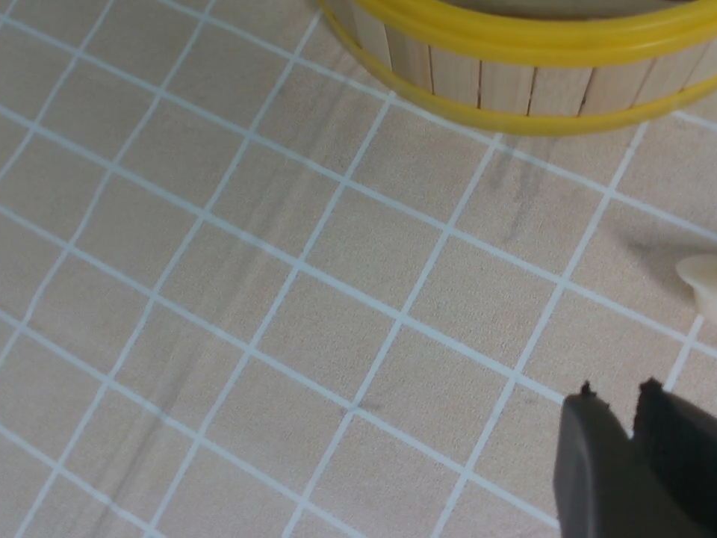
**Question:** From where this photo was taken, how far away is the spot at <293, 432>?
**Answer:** 26.5 cm

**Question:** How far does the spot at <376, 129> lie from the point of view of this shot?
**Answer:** 28.9 cm

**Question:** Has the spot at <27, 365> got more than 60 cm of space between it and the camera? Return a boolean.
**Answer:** false

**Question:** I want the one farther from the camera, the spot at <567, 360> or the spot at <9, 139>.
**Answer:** the spot at <9, 139>

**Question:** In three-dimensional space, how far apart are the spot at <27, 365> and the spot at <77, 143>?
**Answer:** 10.3 cm

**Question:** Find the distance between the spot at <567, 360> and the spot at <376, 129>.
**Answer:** 12.2 cm

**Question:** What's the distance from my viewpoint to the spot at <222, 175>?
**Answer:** 29.7 cm

